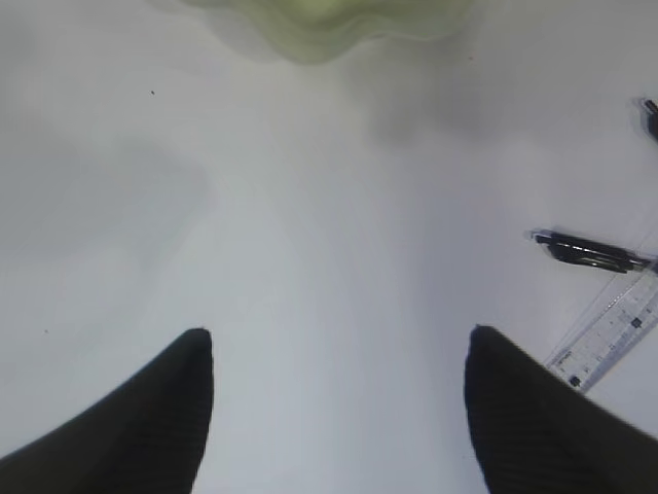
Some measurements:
- Estimate the distance from the camera to the spot at pixel (365, 25). Measure in millimeters. Roughly is fine.
= 296
- Estimate the distance from the camera to the spot at pixel (595, 73). Measure in millimeters. Roughly is fine.
= 308
- Estimate the distance from the camera to the spot at pixel (133, 242). Measure in millimeters. Roughly is fine.
= 310
- Estimate the distance from the camera to the spot at pixel (207, 312). Measure in millimeters. Roughly is fine.
= 310
- Estimate the distance from the camera to the spot at pixel (455, 198). Measure in millimeters. Roughly is fine.
= 309
